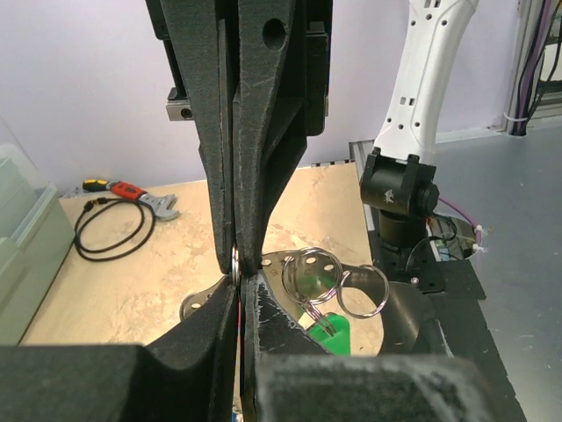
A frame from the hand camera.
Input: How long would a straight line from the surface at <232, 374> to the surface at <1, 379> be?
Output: 73 millimeters
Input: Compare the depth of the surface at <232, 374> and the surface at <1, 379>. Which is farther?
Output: the surface at <232, 374>
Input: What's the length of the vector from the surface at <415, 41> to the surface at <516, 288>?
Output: 315 millimeters
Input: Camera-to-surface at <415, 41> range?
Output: 427 millimeters
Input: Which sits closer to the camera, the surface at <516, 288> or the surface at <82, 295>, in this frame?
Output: the surface at <516, 288>
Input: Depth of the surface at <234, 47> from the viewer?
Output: 132 millimeters
